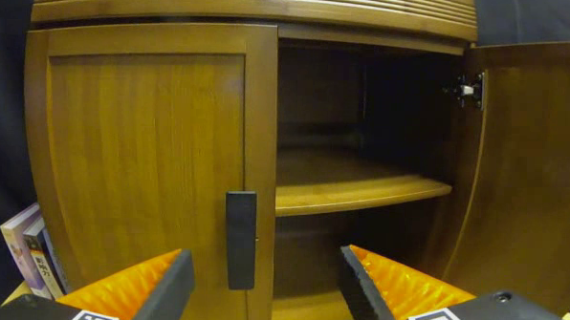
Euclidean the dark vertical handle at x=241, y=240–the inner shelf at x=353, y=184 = 17.8 cm.
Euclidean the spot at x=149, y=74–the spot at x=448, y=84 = 38.3 cm.
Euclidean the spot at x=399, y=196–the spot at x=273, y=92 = 21.5 cm.
